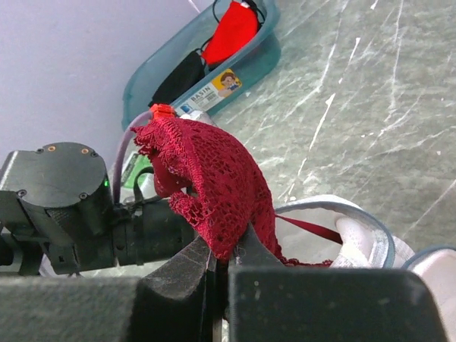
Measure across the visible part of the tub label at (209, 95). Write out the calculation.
Actual size ≈ 10.9 cm
Edges: (188, 112), (235, 76)
Size in pixels = √((235 - 188)² + (112 - 76)²) = 59 px
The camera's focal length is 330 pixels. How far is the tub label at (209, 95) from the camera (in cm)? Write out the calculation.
Distance from the camera = focal length × actual size / size in pixels = 330 × 10.9 / 59 = 61.0 cm
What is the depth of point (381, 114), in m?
0.426
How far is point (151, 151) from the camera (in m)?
0.136
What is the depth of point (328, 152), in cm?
44.3
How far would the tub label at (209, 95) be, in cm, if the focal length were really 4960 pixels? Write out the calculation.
Distance from the camera = focal length × actual size / size in pixels = 4960 × 10.9 / 59 = 916.3 cm
